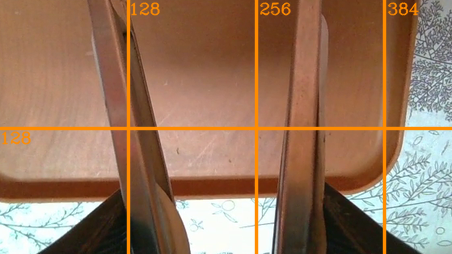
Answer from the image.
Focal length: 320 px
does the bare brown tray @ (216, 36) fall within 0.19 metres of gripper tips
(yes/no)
yes
